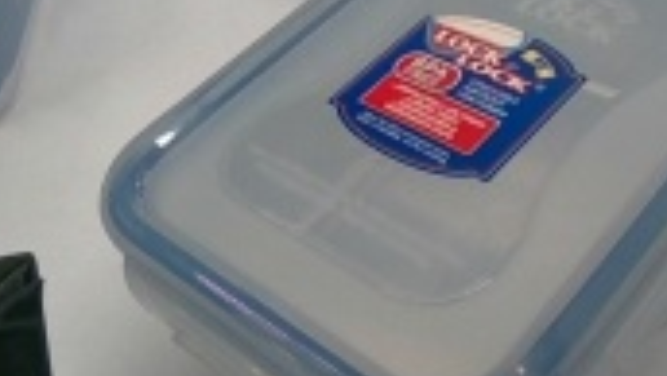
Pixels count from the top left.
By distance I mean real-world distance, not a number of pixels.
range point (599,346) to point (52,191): 16 centimetres
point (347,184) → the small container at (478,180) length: 2 centimetres
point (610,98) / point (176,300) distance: 8 centimetres
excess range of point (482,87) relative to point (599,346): 3 centimetres
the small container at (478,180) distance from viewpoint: 14 centimetres
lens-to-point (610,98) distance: 15 centimetres
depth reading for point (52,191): 24 centimetres
